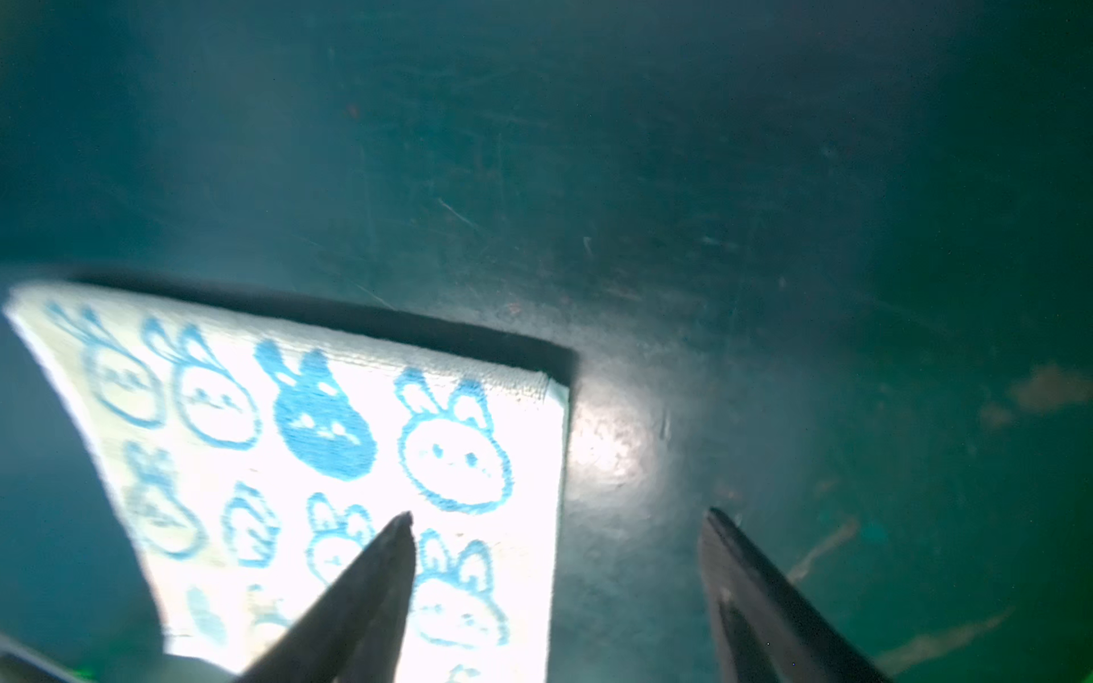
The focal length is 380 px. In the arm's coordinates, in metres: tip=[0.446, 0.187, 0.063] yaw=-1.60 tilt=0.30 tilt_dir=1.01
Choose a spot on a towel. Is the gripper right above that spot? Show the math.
Towel: pixel (267, 432)
Where the gripper would land: (578, 425)
Error right in the image: about -0.137 m
Error up in the image: about -0.020 m
Image right, in the arm's axes = (cos(yaw), sin(yaw)) = (cos(-1.60), sin(-1.60)) = (-0.029, -1.000)
Image up, in the arm's axes = (-sin(yaw), cos(yaw)) = (1.000, -0.029)
Move = error right * image right + error up * image up = -0.137 * (-0.029, -1.000) + (-0.020) * (1.000, -0.029) = (-0.016, 0.138) m
Target = tip + move = (0.446, 0.187) + (-0.016, 0.138) = (0.430, 0.325) m
Length of the move = sqrt((-0.016)^2 + 0.138^2) = 0.139 m
Lined up (within 0.02 m)? 0.139 >= 0.02, so no
